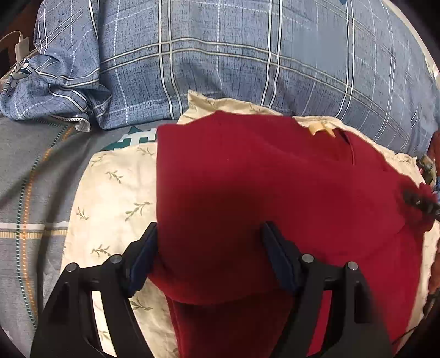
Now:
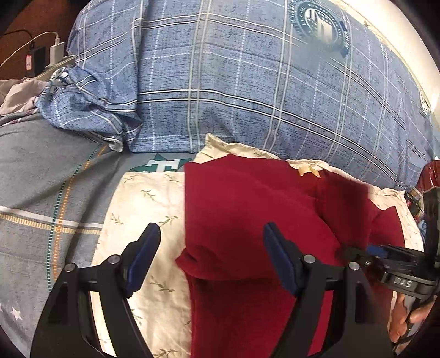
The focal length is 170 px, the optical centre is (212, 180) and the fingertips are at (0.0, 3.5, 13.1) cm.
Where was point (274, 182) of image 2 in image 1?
[280, 143]
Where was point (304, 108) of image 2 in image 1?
[306, 53]
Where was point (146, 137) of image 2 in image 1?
[117, 109]
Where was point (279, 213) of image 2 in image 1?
[289, 182]
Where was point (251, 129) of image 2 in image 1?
[243, 80]
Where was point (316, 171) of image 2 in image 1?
[330, 129]
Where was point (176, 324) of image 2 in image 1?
[160, 352]
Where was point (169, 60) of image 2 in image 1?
[133, 19]
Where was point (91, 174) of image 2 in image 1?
[54, 164]
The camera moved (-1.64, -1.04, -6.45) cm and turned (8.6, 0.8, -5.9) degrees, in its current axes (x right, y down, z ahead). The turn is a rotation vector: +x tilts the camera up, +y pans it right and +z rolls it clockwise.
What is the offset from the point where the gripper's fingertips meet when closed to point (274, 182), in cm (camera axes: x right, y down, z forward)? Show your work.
In image 1: (280, 143)
Lens distortion: small
Without the rotation = (280, 143) rotated by (-8.6, -0.8, 5.9) degrees = (278, 176)
Disparity in y = 176 - 182 = -6 px, too small to triangulate
Depth by eye ≈ 24.1 cm
Right of the camera ≈ 9.3 cm
Down from the camera ≈ 0.4 cm
From the fingertips = (right, down, depth) - fingertips = (9.3, 0.4, 24.1) - (0.0, 3.5, 13.1) = (9.3, -3.1, 11.0) cm
Between the fingers? no
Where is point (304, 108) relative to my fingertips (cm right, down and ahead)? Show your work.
In image 1: (306, 53)
Lens distortion: too large to triangulate
Depth by eye ≈ 25.7 cm
Right of the camera ≈ 16.8 cm
Down from the camera ≈ -13.3 cm
From the fingertips = (right, down, depth) - fingertips = (16.8, -13.3, 25.7) - (0.0, 3.5, 13.1) = (16.8, -16.8, 12.6) cm
Between the fingers? no
